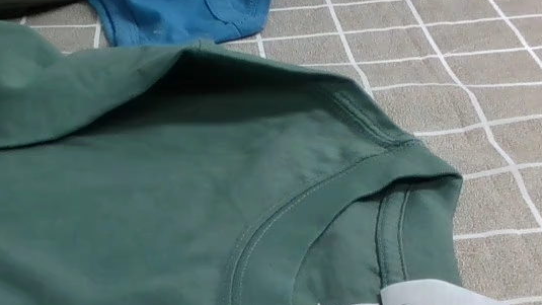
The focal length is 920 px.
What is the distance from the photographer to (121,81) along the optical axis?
46.0 cm

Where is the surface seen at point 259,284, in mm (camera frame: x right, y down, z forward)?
(-4, 52, 363)

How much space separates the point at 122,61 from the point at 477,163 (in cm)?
18.5

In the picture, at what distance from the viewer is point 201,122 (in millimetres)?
465

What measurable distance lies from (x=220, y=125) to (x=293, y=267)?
0.375 ft

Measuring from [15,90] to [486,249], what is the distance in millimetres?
246

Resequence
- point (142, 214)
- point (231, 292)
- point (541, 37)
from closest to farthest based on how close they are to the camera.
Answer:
point (231, 292) < point (142, 214) < point (541, 37)

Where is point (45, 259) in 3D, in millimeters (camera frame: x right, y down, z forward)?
(-94, 45, 379)

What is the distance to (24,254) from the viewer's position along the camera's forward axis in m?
0.383

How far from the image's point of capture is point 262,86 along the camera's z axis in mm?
470

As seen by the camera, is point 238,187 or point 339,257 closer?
point 339,257

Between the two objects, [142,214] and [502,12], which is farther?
[502,12]

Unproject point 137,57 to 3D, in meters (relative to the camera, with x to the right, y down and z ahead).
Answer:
(-0.069, -0.049, 0.471)

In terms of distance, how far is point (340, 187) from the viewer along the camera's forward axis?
1.343ft

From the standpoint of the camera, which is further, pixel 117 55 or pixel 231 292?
pixel 117 55

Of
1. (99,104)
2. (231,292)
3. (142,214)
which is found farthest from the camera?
(99,104)

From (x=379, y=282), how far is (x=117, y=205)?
12.4 cm

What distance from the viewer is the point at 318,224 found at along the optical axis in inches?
15.44

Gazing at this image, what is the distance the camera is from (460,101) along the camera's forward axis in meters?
0.481

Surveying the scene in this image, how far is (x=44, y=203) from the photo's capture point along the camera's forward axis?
41.3 cm

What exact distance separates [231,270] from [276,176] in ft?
0.215

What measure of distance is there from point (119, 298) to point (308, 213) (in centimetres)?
9.1

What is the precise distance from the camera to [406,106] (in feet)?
1.570
